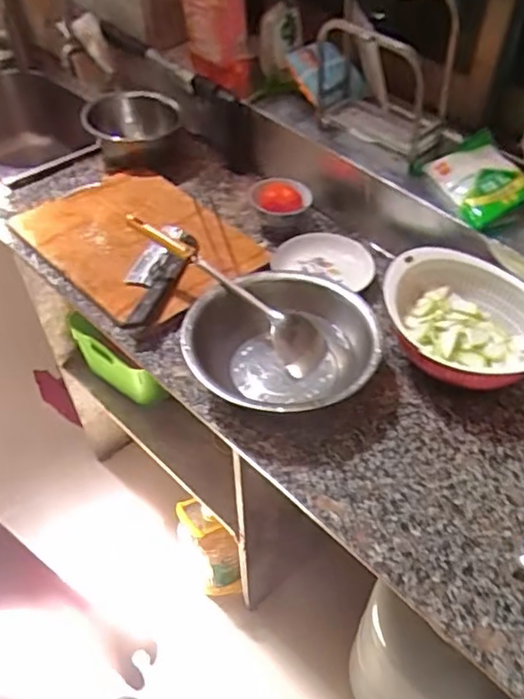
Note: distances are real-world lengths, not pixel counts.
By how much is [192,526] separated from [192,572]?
1.072 ft

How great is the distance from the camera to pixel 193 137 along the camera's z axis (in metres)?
1.342

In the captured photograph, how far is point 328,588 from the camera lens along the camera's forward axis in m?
1.340

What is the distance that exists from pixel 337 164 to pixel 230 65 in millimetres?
303

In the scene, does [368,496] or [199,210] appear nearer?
[368,496]

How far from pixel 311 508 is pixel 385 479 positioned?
11.2 centimetres

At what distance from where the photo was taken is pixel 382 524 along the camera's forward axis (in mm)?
732

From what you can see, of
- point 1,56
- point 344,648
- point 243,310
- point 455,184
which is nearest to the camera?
point 243,310

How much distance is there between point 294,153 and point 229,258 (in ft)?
0.841

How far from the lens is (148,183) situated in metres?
1.245

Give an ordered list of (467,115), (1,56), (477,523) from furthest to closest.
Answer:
(1,56)
(467,115)
(477,523)

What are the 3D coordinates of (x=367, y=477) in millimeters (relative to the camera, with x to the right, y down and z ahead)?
(144, 179, 787)

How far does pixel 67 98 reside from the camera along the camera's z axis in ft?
5.314

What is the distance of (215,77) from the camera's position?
1.327m

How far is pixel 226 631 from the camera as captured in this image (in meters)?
1.393

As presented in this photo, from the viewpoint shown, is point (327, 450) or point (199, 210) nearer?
point (327, 450)

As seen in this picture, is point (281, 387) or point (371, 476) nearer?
point (371, 476)

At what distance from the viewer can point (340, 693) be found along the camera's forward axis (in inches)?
48.68

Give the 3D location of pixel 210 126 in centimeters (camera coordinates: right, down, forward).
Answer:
(-9.3, -40.8, 131.6)

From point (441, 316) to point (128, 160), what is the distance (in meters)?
0.728

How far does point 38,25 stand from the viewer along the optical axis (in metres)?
1.513

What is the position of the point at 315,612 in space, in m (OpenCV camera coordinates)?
(0.130, 0.644, 1.341)

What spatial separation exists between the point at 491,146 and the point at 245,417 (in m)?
0.594
